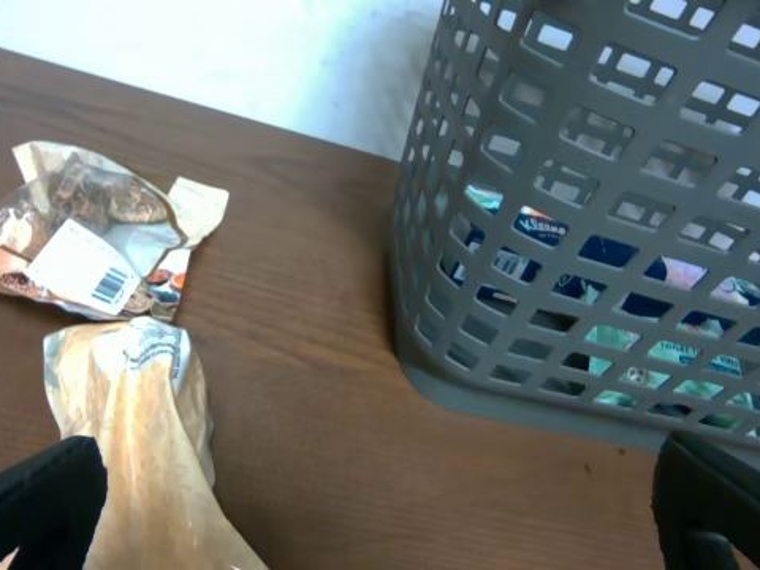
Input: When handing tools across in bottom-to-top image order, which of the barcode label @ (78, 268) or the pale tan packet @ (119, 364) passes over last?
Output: the barcode label
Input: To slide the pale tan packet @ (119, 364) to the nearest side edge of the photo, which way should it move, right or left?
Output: left
